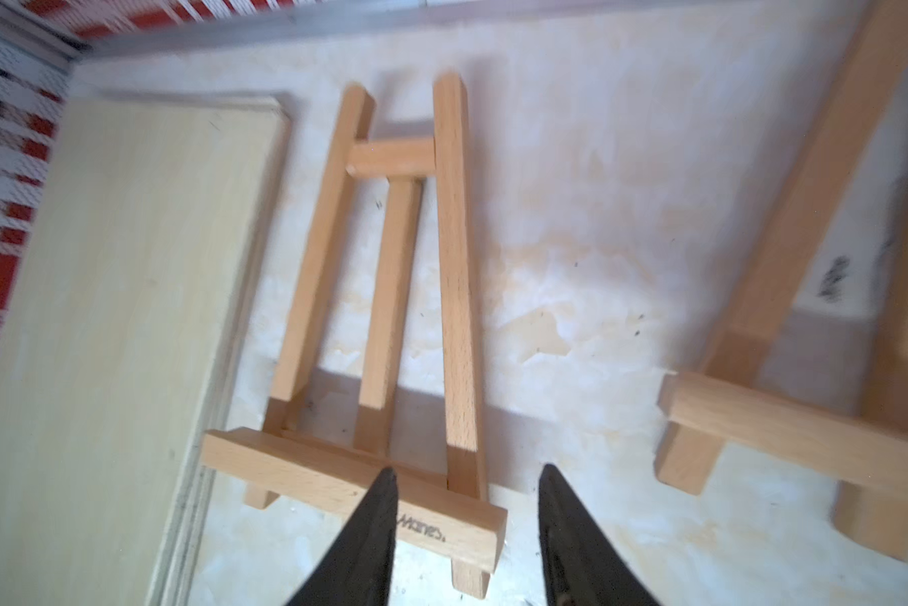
Does the easel at (x=393, y=314) lie left or right of the jaws?
Answer:
left
How far is the easel at (x=393, y=314) from me, looking through this camera?
Answer:
22.2 cm
